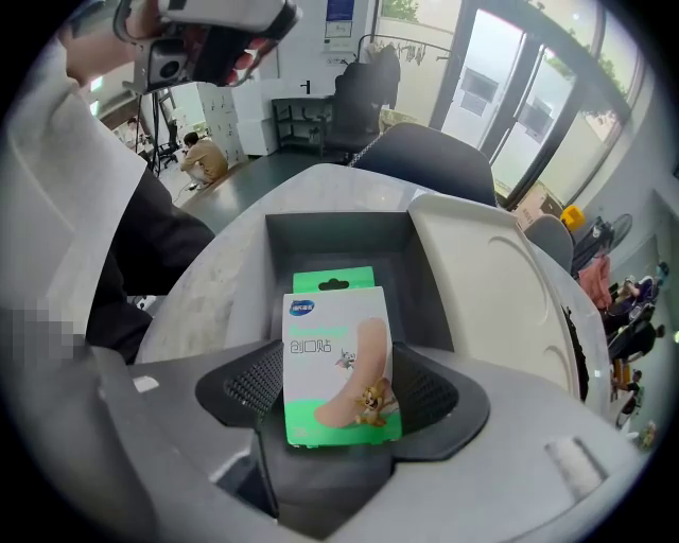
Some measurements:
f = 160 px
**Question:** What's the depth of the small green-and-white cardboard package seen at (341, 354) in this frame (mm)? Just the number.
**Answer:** 92

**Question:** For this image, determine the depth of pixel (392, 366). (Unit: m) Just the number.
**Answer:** 0.088

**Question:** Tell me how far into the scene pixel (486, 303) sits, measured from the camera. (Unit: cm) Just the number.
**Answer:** 7.7

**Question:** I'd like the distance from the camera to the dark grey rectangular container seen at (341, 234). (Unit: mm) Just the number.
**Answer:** 143

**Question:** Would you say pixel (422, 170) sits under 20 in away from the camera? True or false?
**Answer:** True.

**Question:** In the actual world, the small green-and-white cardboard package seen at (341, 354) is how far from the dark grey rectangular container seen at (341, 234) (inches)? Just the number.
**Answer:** 3.9

